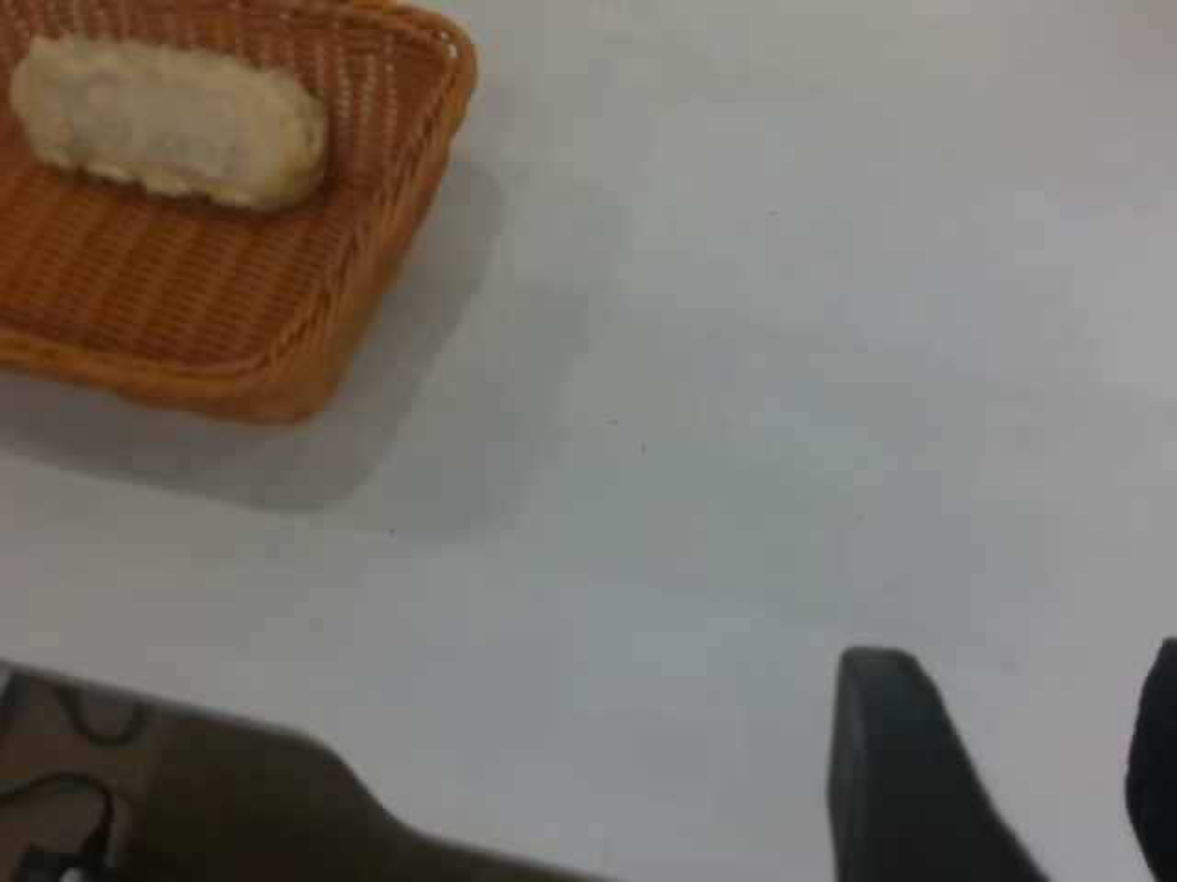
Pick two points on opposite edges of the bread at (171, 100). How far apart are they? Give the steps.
Physical size ~ 6.4 cm
Opposite edges: (156, 193), (180, 50)
Apparent size = sqrt((180 - 156)**2 + (193 - 50)**2) = 145 px
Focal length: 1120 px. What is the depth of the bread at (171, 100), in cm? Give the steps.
Distance = focal length * physical size / apparent size = 1120 * 6.4 / 145 = 49.4 cm
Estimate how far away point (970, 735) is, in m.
0.411
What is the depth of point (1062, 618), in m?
0.431
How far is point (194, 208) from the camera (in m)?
0.520
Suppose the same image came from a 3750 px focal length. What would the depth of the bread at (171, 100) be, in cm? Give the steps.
Distance = focal length * physical size / apparent size = 3750 * 6.4 / 145 = 165.5 cm
